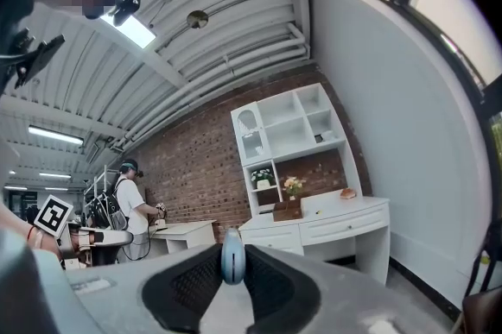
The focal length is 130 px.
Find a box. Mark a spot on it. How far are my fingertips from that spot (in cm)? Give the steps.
Where the fingertips would meet: pixel (225, 238), depth ≈ 10.7 cm
Box: pixel (286, 212), depth ≈ 80.4 cm
Ahead = object depth − fingertip depth = 80.4 − 10.7 = 69.7 cm
Right of the fingertips ≈ 35.6 cm
Down from the fingertips ≈ 17.9 cm
Distance = √(ahead² + right² + down²) = √(69.7² + 35.6² + 17.9²) = 80.3 cm
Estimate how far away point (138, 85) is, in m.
1.562
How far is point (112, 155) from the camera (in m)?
2.720
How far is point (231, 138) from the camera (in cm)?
170.9
